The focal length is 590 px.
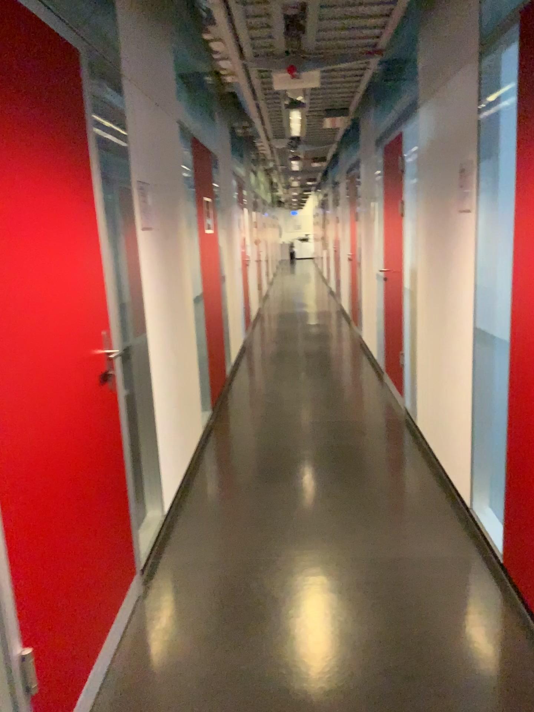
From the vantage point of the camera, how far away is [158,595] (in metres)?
2.41

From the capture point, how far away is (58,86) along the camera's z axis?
6.12ft

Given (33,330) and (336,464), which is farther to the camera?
(336,464)

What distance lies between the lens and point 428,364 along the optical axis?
3.41m

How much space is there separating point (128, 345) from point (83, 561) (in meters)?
1.06

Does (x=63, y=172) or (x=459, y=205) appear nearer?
(x=63, y=172)

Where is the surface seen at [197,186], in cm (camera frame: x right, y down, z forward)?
(-52, -124, 453)

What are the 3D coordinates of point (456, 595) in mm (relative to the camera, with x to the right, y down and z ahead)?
(748, 970, 2322)

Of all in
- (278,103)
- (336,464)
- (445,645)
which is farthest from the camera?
(278,103)

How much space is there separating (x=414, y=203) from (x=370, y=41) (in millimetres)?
937

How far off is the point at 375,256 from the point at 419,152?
174cm

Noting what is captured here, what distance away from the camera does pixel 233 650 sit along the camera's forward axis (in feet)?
6.86

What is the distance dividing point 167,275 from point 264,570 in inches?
69.4

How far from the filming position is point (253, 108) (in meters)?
4.12

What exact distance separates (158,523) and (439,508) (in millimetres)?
1426

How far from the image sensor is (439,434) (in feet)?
10.8

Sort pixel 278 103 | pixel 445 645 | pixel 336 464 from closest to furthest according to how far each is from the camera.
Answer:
pixel 445 645, pixel 336 464, pixel 278 103

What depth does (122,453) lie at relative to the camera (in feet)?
8.41

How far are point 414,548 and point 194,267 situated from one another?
2558 millimetres

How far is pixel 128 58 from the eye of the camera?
2.71 m

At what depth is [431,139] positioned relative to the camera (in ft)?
10.1

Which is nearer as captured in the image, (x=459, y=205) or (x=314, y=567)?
(x=314, y=567)

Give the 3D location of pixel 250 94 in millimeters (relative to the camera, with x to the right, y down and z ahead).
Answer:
(-98, -1601, 3732)
